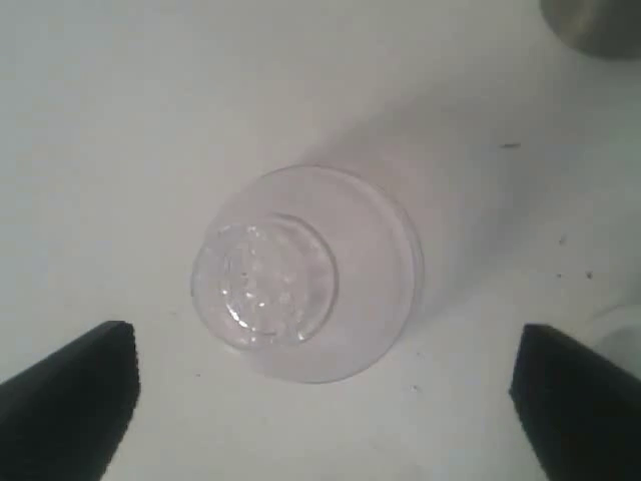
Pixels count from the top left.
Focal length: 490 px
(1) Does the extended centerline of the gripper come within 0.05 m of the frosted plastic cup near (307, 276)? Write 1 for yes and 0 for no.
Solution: 1
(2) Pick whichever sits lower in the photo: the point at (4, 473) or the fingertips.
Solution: The point at (4, 473) is lower in the photo.
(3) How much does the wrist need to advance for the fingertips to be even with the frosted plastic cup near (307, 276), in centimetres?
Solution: Measured along the approach axis, the fingertips are short of the frosted plastic cup near (307, 276) by 9.2 cm.
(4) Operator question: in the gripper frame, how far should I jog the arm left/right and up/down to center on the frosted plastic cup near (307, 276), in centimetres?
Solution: The alignment correction needed for the frosted plastic cup near (307, 276) in the tool frame is 0.6 cm left and 2.8 cm down.
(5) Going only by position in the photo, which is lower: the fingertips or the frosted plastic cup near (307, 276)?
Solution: In the photo, the fingertips appear lower than the frosted plastic cup near (307, 276).
